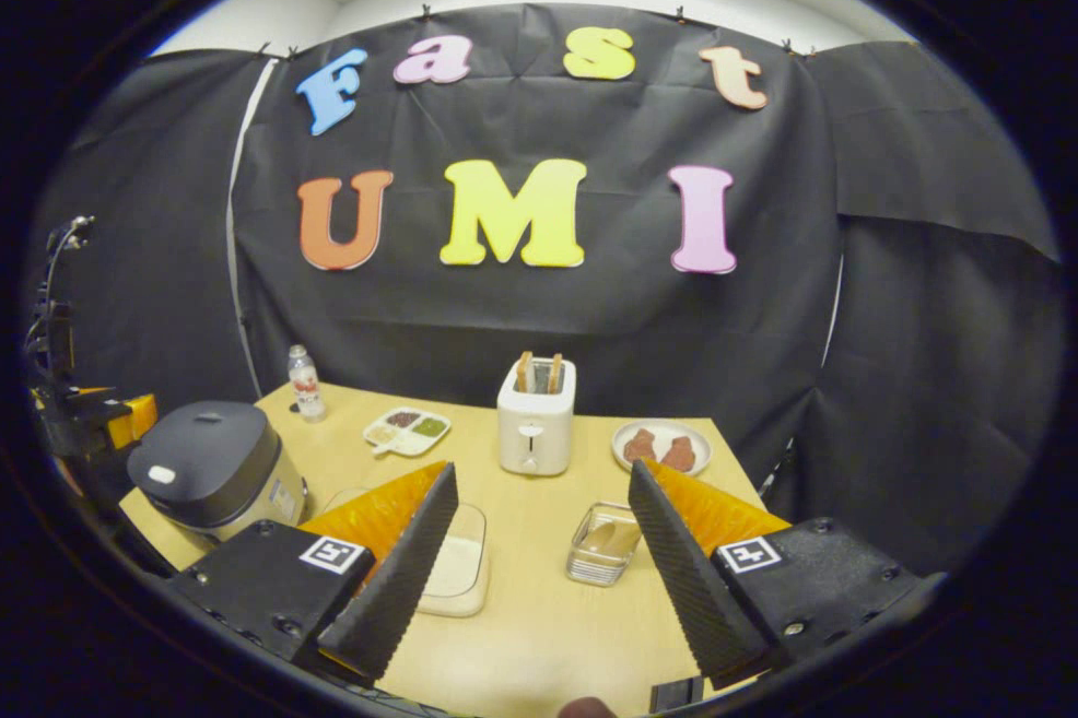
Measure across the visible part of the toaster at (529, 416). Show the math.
Actual size: about 11.7 cm
Edges: (499, 416), (572, 416)
Size in pixels = 572 - 499 = 73 px
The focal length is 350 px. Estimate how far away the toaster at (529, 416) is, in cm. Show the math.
Depth = focal length * actual size / size in pixels = 350 * 11.7 / 73 = 56.1 cm
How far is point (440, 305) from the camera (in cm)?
88.2
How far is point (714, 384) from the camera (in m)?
0.864
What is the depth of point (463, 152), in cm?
80.1
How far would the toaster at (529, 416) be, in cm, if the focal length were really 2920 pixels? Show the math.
Depth = focal length * actual size / size in pixels = 2920 * 11.7 / 73 = 468.0 cm
